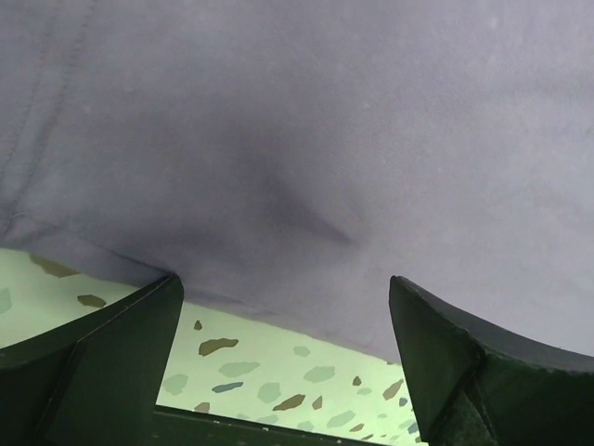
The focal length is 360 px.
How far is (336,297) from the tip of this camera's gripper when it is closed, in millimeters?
44

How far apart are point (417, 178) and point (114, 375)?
13.3cm

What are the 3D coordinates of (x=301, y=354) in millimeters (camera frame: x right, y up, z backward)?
(-1, -70, -197)

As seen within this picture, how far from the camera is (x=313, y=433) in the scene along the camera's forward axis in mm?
242

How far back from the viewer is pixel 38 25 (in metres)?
0.10

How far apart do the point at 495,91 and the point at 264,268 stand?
0.12 m

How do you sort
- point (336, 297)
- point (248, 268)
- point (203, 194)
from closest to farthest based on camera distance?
point (203, 194) → point (248, 268) → point (336, 297)

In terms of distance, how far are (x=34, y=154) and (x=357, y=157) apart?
0.364 feet

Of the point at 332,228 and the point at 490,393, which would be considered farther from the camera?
the point at 332,228

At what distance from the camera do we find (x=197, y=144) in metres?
0.12

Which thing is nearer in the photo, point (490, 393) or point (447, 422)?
point (490, 393)

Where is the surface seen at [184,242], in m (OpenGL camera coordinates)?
(-0.047, -0.007, -0.142)

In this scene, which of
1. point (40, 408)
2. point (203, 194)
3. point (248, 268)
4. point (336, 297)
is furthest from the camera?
point (336, 297)

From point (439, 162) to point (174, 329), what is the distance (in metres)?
0.13

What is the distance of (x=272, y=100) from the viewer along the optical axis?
12.4cm

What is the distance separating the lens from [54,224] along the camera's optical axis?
0.407ft

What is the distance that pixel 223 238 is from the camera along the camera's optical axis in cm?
14.6

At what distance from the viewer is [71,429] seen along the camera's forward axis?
7.8 centimetres

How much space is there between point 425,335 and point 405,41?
9.9cm

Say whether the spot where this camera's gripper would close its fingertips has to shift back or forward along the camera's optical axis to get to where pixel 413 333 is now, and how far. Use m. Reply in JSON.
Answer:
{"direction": "back", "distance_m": 0.032}

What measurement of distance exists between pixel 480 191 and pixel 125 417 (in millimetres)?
170

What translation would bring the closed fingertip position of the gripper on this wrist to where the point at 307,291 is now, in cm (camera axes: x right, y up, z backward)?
(1.0, -0.7, -2.6)

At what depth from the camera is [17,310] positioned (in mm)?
136

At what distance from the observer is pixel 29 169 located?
0.372ft

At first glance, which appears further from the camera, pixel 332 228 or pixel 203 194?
pixel 332 228

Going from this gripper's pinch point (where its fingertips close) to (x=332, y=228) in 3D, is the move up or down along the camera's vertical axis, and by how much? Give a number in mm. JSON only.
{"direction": "up", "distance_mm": 23}

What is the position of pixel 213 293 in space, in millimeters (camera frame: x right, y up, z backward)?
(-39, -29, -159)
